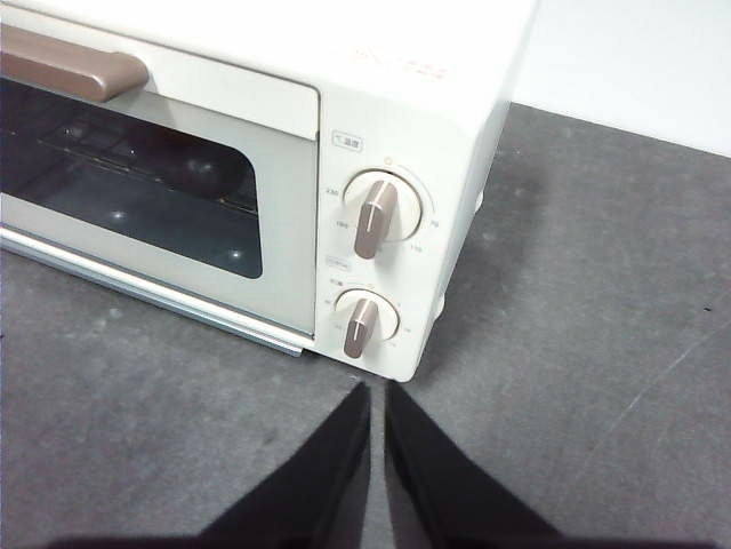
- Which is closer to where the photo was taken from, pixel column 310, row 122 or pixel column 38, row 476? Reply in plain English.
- Pixel column 310, row 122, it seems.
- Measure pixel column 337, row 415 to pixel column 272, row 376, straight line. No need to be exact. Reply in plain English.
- About 10 inches, straight-line.
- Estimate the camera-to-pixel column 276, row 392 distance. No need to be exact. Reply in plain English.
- Close to 13 inches.
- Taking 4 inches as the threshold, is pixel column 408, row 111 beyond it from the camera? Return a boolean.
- True
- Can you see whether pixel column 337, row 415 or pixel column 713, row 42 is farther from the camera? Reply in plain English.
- My answer is pixel column 713, row 42.
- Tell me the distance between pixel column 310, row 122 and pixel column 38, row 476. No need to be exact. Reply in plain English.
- About 10 inches apart.
